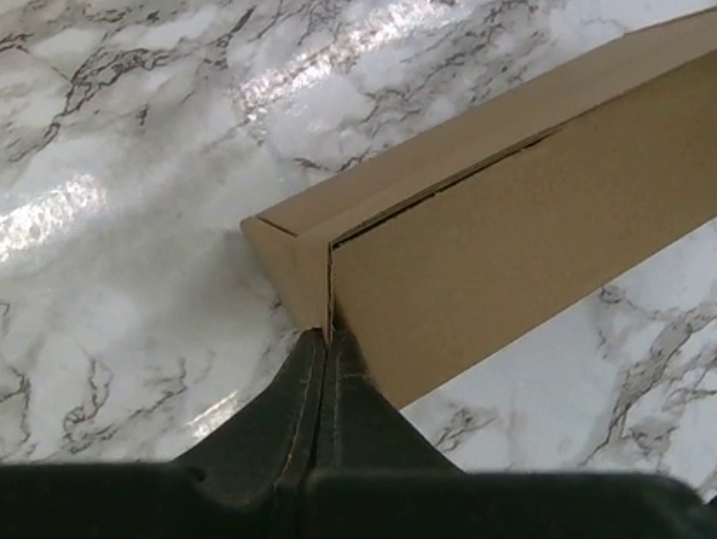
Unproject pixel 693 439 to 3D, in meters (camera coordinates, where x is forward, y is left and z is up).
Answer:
(0.333, -0.165, -0.084)

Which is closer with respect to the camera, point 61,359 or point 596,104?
point 596,104

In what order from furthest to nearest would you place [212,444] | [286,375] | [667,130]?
[667,130]
[286,375]
[212,444]

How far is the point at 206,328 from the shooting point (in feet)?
0.86

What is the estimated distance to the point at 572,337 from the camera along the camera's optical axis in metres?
0.31

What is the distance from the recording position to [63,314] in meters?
0.25

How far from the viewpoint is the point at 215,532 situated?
0.04 meters

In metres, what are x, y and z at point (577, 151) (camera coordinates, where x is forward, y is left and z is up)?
(0.181, -0.059, 0.032)

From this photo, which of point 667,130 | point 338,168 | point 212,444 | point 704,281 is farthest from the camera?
point 704,281

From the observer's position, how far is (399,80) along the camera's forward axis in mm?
276

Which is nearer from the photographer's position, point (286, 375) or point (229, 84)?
point (286, 375)

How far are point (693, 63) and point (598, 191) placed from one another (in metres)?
0.05

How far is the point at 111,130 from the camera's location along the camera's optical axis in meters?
0.25

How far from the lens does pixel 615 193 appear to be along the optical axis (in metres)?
0.19

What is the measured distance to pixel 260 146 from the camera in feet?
0.86

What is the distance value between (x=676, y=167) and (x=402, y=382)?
101 millimetres

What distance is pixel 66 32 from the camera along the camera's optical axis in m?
0.24

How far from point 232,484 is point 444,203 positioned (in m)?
0.11

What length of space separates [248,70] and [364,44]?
0.158 feet

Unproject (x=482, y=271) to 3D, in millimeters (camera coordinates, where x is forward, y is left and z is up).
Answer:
(177, -32, 0)

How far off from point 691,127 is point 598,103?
0.03m

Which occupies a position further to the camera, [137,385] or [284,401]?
[137,385]

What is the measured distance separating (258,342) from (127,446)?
63 mm
